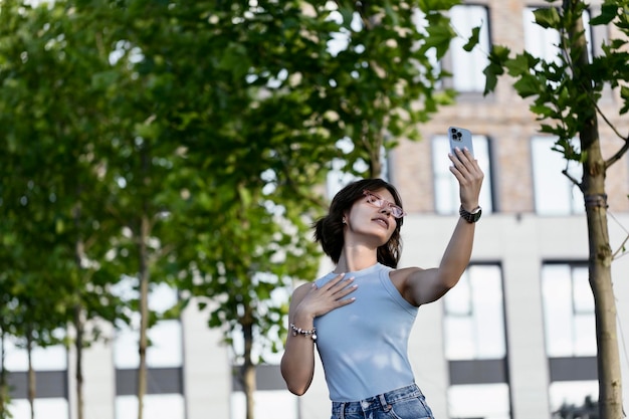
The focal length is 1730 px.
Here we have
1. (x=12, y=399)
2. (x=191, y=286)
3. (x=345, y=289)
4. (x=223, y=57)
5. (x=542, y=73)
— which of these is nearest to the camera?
(x=345, y=289)

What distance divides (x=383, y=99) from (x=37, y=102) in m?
11.9

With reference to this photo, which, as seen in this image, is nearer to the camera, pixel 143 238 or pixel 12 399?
pixel 143 238

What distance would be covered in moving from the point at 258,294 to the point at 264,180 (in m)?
5.65

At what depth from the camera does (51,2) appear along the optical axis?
30.0 meters

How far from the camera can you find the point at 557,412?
43728 millimetres

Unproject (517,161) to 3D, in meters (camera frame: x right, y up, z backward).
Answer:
(5.31, 1.26, -45.06)

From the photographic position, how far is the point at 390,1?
16913 mm

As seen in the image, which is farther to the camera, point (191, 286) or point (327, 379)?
point (191, 286)

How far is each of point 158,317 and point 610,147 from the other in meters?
17.6

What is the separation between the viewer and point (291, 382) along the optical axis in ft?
24.9

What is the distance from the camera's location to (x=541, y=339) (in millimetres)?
45102

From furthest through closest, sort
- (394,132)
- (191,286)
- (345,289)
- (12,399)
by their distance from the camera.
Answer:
(12,399), (191,286), (394,132), (345,289)

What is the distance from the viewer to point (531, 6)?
1809 inches

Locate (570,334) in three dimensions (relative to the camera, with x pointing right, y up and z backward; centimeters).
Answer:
(675, -329, -4555)

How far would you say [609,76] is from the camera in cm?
1081

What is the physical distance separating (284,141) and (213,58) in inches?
79.0

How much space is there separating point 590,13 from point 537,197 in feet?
16.9

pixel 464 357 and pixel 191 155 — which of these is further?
pixel 464 357

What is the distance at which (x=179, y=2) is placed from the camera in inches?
682

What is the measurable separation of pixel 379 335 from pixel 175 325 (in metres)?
38.3

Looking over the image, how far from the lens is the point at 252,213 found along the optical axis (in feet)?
85.9

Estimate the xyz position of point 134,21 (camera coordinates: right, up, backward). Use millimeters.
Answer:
(-2433, 2535, -23278)
